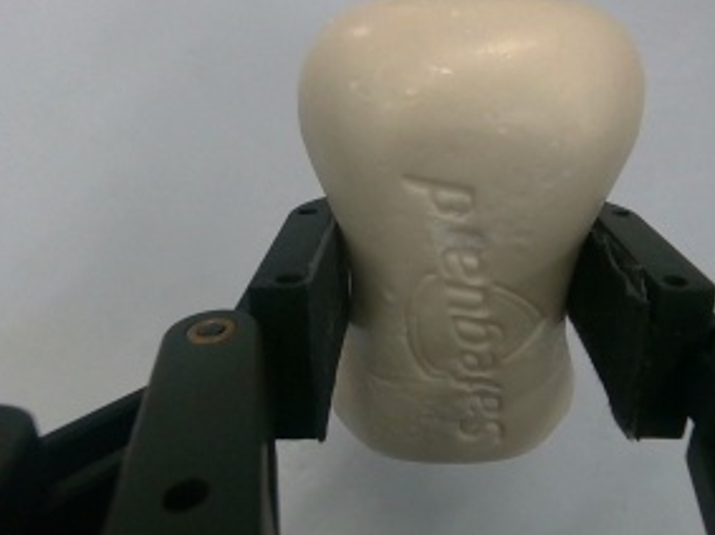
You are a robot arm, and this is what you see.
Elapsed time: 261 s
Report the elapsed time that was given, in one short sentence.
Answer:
The elapsed time is 261 s.
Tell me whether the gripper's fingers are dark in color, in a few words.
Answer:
Yes, they are dark.
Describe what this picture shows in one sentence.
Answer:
A black robotic gripper holds a cream-colored bar of soap embossed with the word "safeguard" against a plain pale background.
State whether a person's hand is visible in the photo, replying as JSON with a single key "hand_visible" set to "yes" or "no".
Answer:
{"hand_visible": "no"}
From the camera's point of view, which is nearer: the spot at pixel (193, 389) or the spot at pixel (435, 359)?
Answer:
spot at pixel (193, 389)
